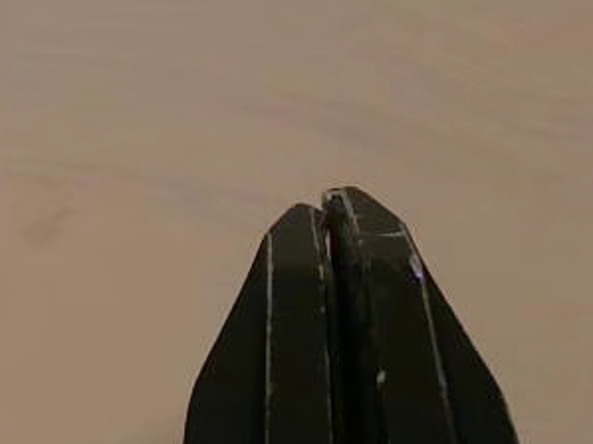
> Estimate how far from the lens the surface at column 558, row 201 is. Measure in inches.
Looks like 19.3 in.
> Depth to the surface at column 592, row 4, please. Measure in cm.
Depth: 58.1 cm.
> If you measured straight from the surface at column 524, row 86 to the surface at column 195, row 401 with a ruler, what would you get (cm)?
About 49.5 cm.
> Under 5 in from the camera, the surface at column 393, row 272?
Yep
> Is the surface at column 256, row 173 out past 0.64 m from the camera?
Nope
